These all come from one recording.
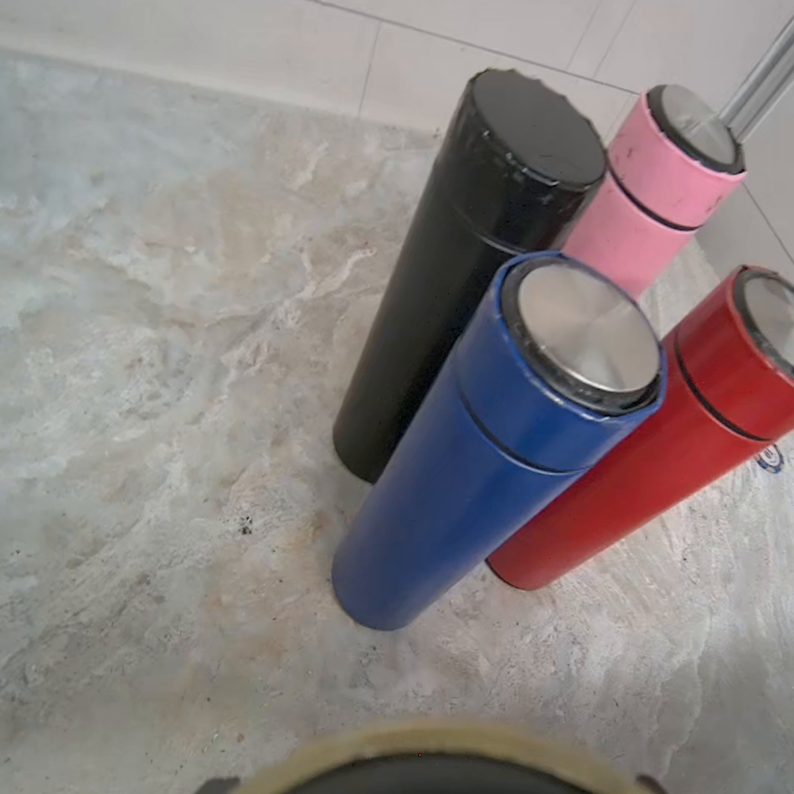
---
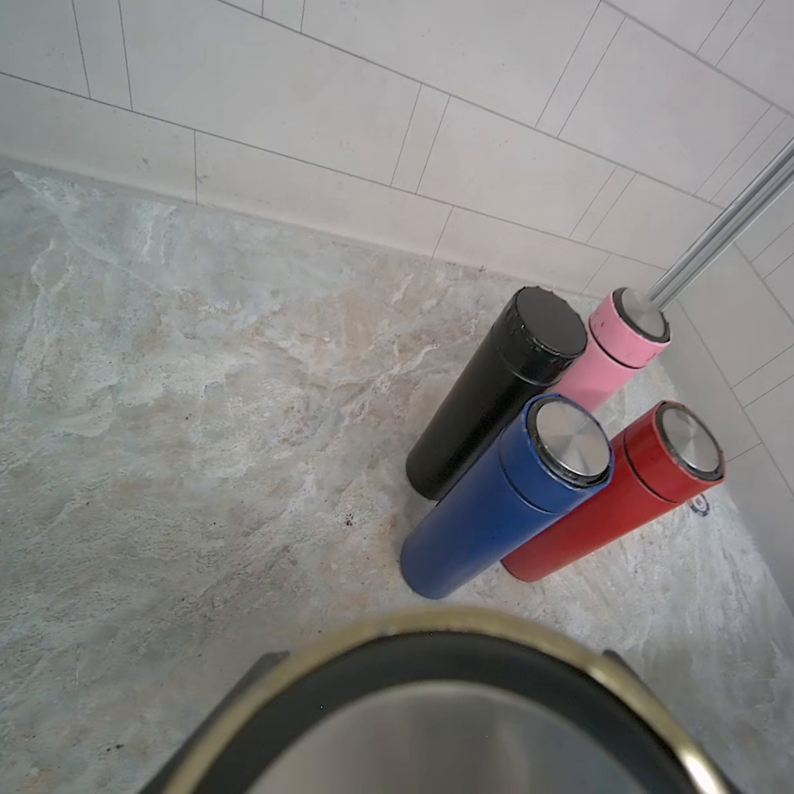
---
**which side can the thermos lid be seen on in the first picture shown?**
right

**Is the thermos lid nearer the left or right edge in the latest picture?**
right

